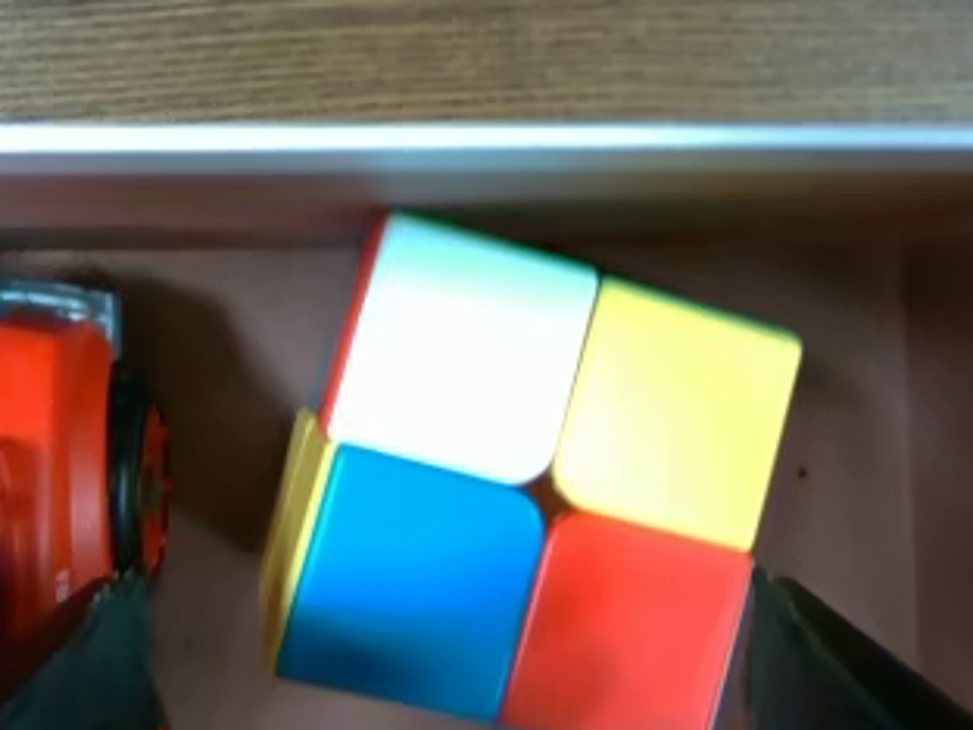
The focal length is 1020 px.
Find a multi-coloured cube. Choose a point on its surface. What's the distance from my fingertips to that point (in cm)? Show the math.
Where the fingertips would meet: at (444, 627), depth ≈ 9.5 cm
Multi-coloured cube: at (537, 379), depth ≈ 10.9 cm
Ahead = object depth - fingertip depth = 10.9 - 9.5 = 1.4 cm
Right of the fingertips ≈ 1.0 cm
Down from the fingertips ≈ -2.2 cm
Total distance = √(ahead² + right² + down²) = √(1.4² + 1.0² + (-2.2)²) = 2.8 cm
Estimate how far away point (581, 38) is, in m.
0.166
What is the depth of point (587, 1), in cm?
16.7
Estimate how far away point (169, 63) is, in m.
0.156
